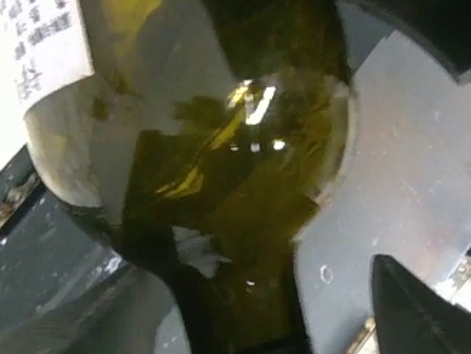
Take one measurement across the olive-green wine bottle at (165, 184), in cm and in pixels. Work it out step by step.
Physical size: about 5.9 cm
Endpoints: (67, 206), (347, 145)
Apparent size = sqrt((347 - 67)^2 + (206 - 145)^2) = 287 px
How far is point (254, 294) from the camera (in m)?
0.114
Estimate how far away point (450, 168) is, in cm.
57.0
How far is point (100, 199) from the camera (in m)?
0.108
